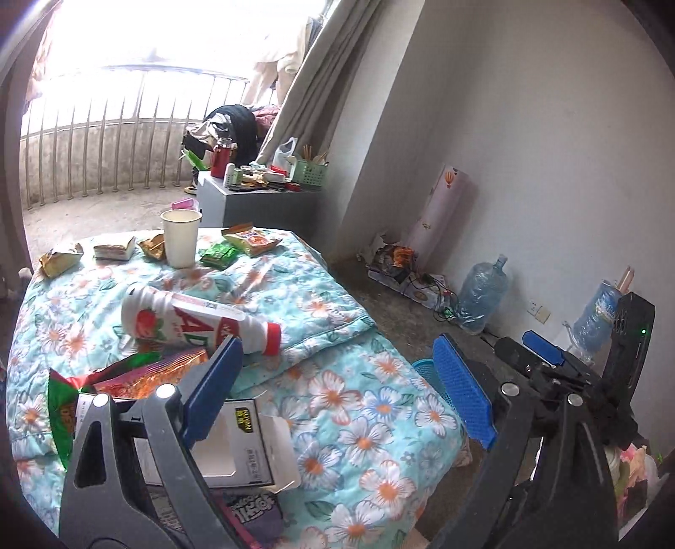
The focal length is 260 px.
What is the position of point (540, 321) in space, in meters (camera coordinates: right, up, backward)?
(1.324, -0.350, -1.302)

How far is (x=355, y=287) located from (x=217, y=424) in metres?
1.304

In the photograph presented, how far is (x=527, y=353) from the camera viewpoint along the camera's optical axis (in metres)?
0.155

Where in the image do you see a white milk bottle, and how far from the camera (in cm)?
(186, 321), 24.5 cm

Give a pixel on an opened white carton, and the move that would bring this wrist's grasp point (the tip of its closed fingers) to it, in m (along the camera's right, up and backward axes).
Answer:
(236, 448), offset (-0.083, -0.111, -0.030)

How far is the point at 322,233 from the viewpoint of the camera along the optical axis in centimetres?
157.6

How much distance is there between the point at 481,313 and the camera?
1.382 metres

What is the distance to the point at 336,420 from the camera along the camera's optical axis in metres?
0.268

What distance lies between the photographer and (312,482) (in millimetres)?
194

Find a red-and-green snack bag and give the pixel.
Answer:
(127, 376)

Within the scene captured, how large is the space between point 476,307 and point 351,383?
133.0 centimetres

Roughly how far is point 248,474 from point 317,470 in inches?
3.68

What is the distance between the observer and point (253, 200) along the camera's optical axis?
42.19 inches

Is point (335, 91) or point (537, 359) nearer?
point (537, 359)

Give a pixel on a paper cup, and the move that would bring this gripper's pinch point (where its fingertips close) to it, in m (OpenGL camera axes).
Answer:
(180, 237), offset (-0.251, 0.084, -0.223)

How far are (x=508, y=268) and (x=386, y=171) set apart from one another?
1.003 metres

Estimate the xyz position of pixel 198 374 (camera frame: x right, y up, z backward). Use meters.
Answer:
(-0.051, -0.039, -0.079)

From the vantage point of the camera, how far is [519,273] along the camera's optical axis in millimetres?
1375

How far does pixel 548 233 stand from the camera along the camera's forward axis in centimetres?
120.7

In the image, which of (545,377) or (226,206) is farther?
(226,206)
